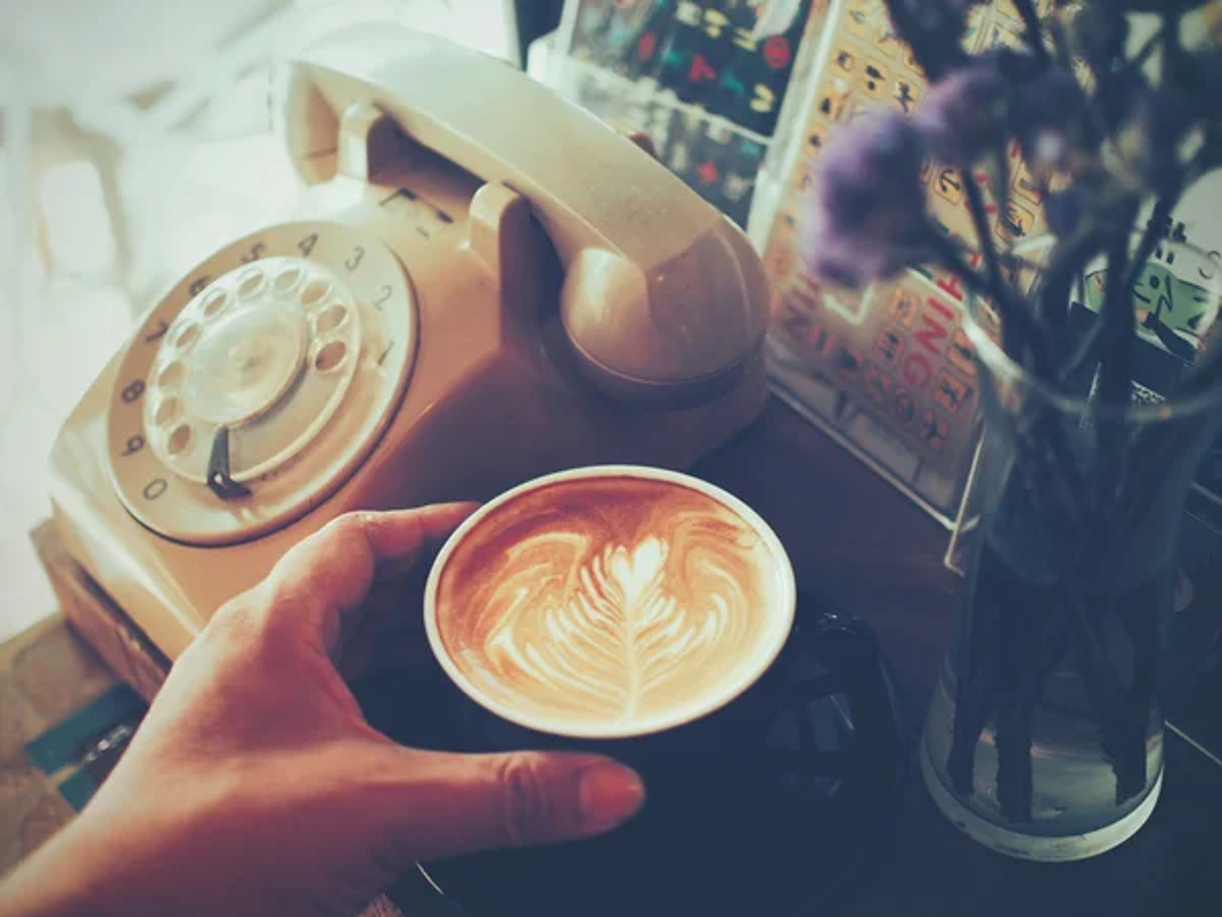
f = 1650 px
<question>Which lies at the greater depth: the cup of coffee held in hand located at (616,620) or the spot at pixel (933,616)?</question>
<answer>The spot at pixel (933,616).</answer>
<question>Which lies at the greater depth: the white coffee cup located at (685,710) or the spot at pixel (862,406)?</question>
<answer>The spot at pixel (862,406).</answer>
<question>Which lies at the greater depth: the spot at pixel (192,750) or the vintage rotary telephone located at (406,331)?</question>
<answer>The vintage rotary telephone located at (406,331).</answer>
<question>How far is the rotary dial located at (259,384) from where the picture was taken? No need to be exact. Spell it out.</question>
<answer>Five hundred one millimetres.</answer>
